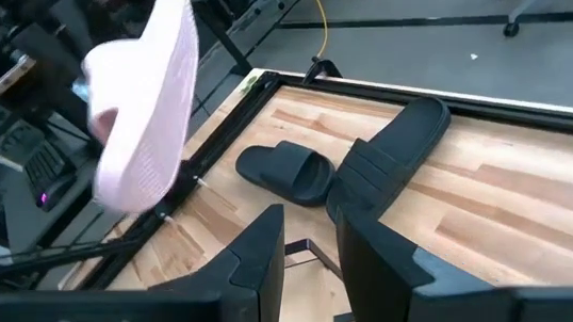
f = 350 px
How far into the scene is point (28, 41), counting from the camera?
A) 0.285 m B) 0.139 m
A
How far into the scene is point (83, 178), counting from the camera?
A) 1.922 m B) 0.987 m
B
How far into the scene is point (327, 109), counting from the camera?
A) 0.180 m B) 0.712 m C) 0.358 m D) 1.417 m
B
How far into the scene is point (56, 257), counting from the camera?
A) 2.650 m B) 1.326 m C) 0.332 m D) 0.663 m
D
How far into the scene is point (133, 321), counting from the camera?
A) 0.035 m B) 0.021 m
A
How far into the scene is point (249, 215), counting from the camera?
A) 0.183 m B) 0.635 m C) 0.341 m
B
